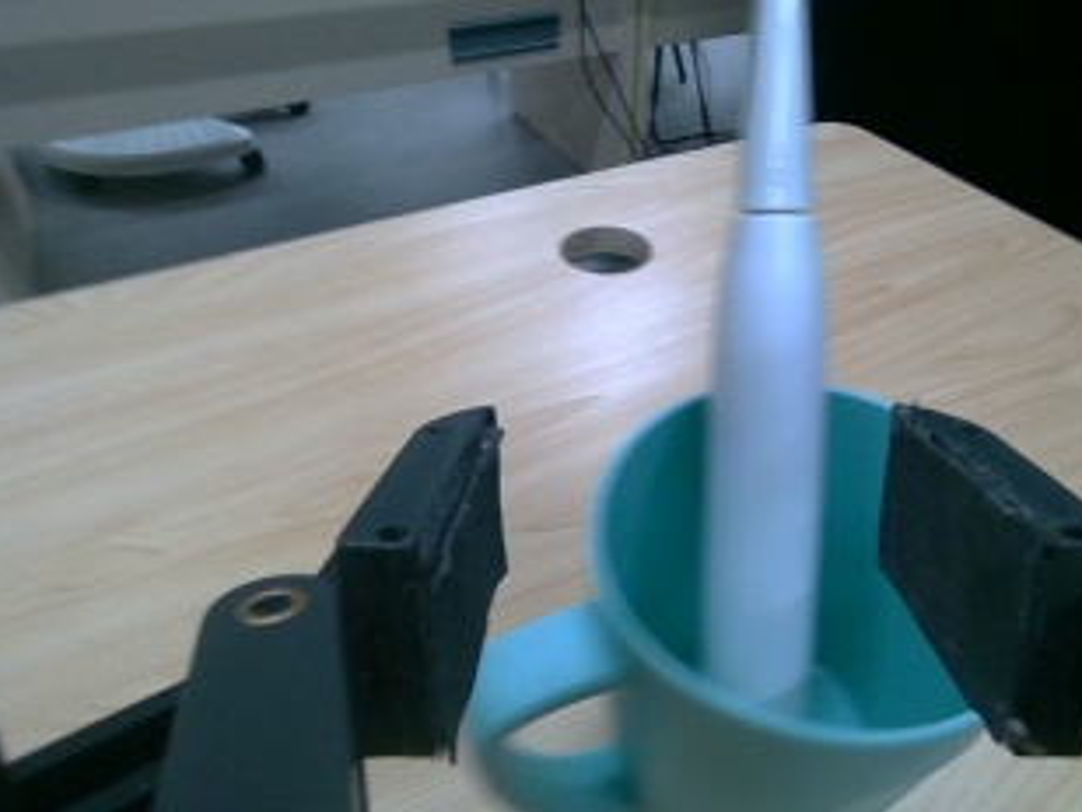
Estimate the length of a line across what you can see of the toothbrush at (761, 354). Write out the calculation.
Actual size ≈ 2.0 cm
Endpoints: (717, 353), (822, 357)
Size in the image = √((822 - 717)² + (357 - 353)²) = 105 px
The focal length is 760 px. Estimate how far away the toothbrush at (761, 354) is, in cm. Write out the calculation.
Distance from the camera = focal length · actual size / size in the image = 760 · 2.0 / 105 = 14.5 cm
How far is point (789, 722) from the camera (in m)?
0.12
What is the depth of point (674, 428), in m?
0.16
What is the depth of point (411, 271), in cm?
38.2
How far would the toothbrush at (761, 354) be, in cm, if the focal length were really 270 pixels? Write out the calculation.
Distance from the camera = focal length · actual size / size in the image = 270 · 2.0 / 105 = 5.1 cm
